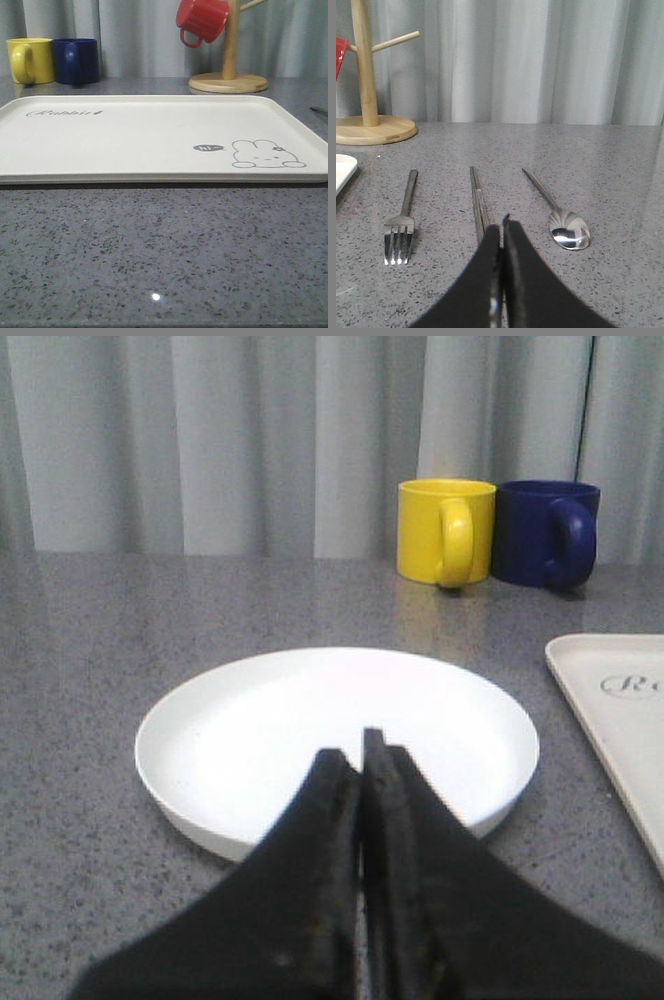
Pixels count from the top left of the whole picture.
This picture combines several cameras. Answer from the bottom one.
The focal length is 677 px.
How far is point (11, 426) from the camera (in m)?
0.671
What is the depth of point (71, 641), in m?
0.472
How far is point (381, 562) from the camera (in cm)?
68.1
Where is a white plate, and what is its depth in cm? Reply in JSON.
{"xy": [331, 731], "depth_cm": 35.6}
